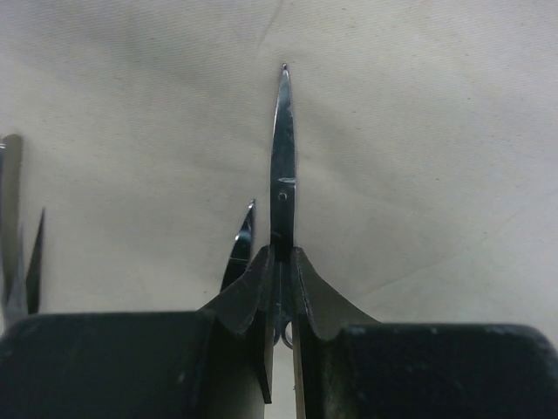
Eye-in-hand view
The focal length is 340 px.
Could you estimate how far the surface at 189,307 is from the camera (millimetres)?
164 millimetres.
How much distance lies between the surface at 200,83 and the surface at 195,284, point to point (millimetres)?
87 millimetres.
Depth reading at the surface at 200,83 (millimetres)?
119 millimetres.
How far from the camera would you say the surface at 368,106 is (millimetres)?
121 millimetres.
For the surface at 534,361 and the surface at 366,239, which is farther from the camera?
The surface at 366,239.
